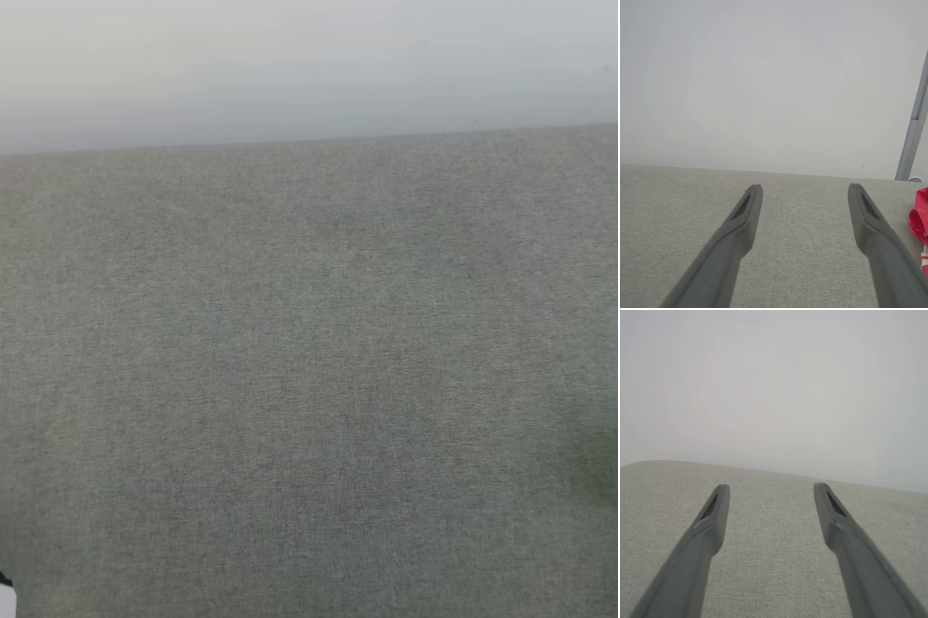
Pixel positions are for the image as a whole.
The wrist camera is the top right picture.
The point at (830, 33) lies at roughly 46.4 cm from the camera.
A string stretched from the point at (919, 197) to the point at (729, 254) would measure 32.6 cm.
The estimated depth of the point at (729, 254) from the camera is 7.5 cm.
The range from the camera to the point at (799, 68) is 50.8 cm.
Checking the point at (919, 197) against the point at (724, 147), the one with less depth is the point at (919, 197).
